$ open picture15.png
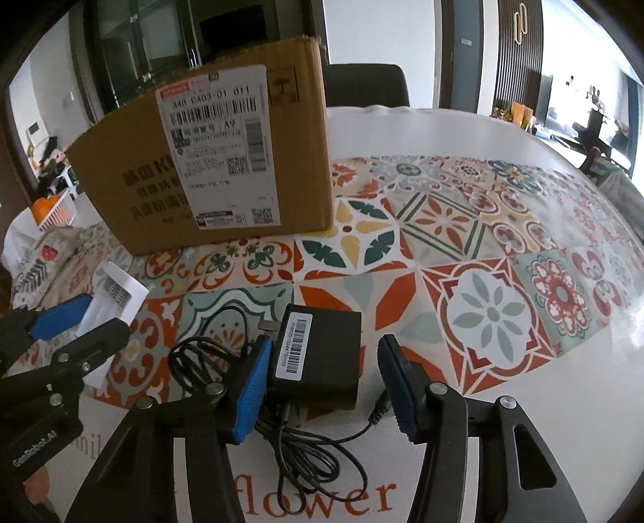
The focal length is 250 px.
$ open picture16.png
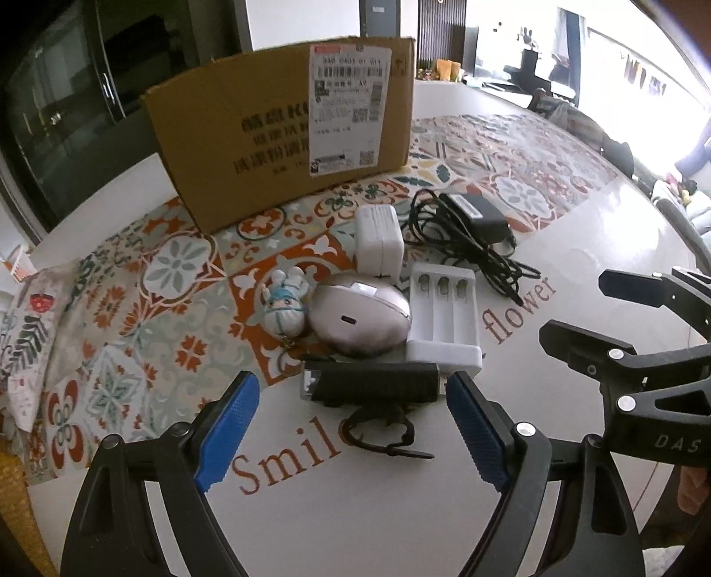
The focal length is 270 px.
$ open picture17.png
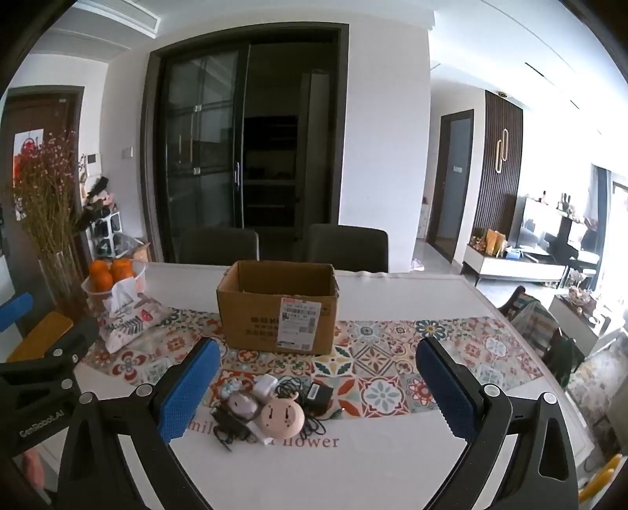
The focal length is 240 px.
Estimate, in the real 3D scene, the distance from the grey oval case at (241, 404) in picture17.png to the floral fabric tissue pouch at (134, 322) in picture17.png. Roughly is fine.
366 mm
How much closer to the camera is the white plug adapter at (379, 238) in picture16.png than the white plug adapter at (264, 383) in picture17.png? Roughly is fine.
218 mm
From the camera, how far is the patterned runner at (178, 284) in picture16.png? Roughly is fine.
205 mm
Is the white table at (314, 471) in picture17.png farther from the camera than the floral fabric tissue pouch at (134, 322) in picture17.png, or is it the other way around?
The floral fabric tissue pouch
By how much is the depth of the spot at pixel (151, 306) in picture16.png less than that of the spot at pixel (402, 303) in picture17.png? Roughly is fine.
519 mm
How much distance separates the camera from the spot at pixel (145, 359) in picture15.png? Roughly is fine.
146 mm
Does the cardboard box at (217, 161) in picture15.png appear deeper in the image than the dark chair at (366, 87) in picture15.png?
No
